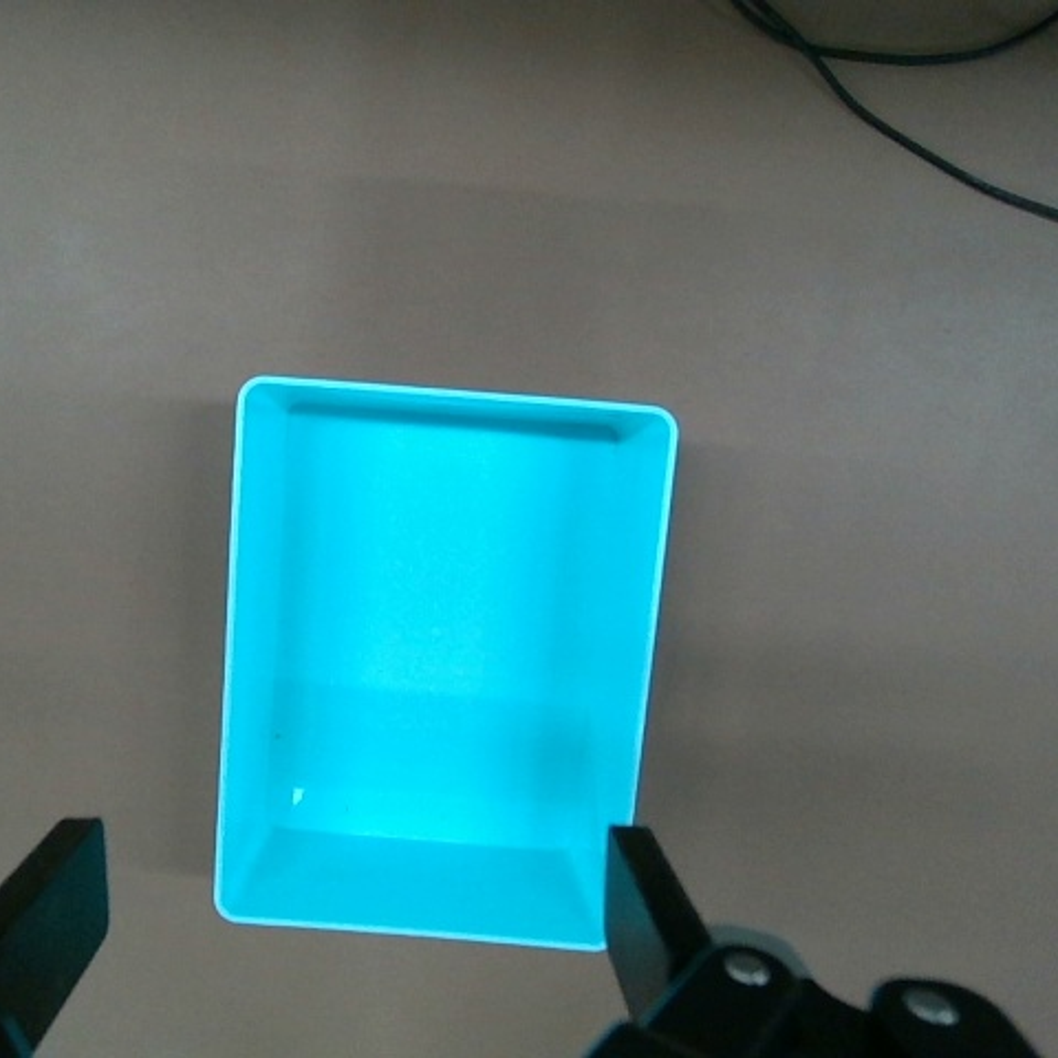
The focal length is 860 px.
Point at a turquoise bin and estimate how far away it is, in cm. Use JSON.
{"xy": [446, 430], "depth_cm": 56.9}
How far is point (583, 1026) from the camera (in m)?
0.62
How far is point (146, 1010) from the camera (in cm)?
62.5
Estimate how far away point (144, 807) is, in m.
0.61
